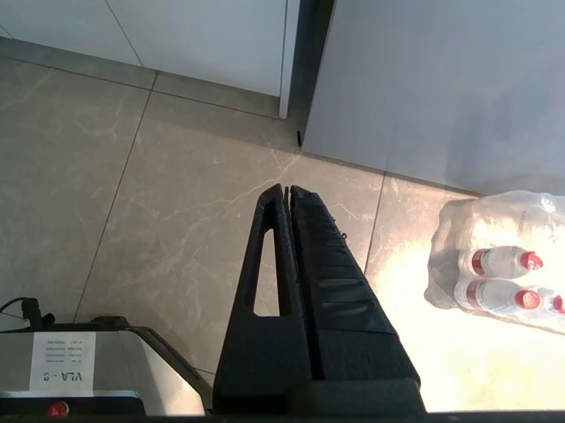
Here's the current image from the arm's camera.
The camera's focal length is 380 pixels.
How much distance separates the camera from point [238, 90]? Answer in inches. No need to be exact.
36

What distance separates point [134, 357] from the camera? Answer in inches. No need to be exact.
22

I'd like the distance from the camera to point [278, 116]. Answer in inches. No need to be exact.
36

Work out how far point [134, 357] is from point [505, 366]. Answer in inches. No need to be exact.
30

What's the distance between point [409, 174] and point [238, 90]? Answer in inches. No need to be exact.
18

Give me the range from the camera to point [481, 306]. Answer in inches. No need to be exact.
30

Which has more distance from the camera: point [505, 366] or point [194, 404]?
point [505, 366]

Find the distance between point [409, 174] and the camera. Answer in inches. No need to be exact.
33

